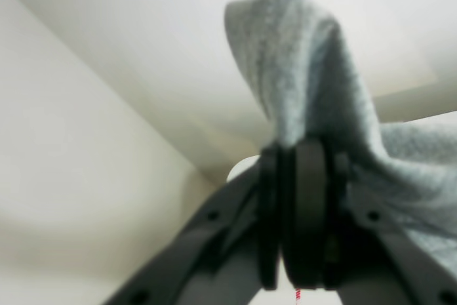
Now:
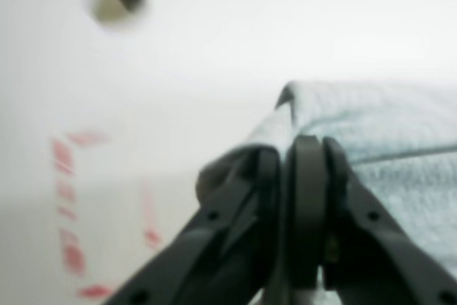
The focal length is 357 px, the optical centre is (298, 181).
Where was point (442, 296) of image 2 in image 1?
on the gripper
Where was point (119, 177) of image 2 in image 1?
hidden
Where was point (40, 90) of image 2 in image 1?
hidden
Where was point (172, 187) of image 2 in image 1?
hidden
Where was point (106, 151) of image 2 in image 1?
hidden
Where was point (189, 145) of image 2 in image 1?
hidden
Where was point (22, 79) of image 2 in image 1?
hidden
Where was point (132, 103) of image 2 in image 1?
hidden
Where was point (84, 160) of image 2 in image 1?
hidden
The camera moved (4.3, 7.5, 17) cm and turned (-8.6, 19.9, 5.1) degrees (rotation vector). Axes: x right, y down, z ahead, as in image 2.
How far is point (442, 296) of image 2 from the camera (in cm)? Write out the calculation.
Same point in image 1: it moves with the camera, so can't triangulate
Depth by eye ≈ 6.5 cm
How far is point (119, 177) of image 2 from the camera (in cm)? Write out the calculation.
Same point in image 1: hidden, so can't triangulate
Depth by eye ≈ 36.5 cm
